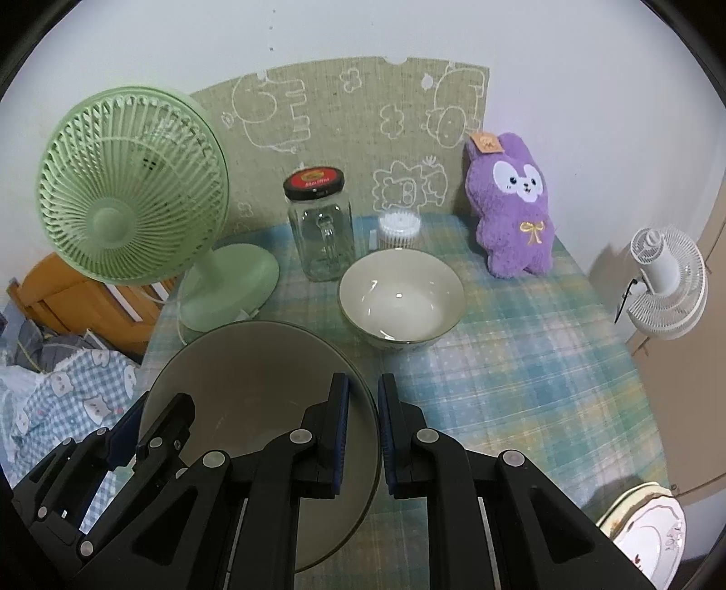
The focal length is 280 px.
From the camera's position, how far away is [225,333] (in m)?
0.143

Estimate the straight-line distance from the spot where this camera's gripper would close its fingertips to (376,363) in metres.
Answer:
0.167

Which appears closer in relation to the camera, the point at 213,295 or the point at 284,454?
the point at 284,454

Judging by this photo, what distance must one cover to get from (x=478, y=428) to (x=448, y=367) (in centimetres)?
7.4

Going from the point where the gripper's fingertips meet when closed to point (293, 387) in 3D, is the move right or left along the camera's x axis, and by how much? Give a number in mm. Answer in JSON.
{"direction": "left", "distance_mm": 38}

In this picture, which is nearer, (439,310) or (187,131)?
(187,131)

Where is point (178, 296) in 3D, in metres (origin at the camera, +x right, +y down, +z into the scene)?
(-0.277, -0.022, 0.358)

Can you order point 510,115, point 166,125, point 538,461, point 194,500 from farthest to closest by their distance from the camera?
point 510,115 > point 538,461 > point 166,125 > point 194,500

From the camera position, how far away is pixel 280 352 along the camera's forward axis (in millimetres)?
146

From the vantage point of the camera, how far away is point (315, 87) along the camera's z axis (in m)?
0.284

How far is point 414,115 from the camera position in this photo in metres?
0.324

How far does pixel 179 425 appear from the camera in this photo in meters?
0.107

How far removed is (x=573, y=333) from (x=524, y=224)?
16.1 cm

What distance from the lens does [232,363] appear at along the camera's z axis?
147 mm

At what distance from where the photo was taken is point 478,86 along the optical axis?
27.9 cm

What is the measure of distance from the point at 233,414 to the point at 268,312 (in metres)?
0.214

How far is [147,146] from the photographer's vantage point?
0.420ft

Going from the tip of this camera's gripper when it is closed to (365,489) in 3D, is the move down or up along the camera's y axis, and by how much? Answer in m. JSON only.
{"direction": "down", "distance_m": 0.039}

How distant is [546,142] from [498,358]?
0.382 m

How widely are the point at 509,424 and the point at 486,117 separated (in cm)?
41.7

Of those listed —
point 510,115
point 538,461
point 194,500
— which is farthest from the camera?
point 510,115

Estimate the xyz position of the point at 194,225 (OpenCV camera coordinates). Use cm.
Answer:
(-14.4, -7.4, 20.4)

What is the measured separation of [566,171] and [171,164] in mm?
591

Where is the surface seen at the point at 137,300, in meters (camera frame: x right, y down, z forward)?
(-0.536, -0.025, 0.514)

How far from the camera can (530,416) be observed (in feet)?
0.776

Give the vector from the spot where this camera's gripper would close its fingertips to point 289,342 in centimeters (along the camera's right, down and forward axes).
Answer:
(-3.9, -2.0, 1.3)

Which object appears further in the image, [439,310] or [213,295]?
[213,295]
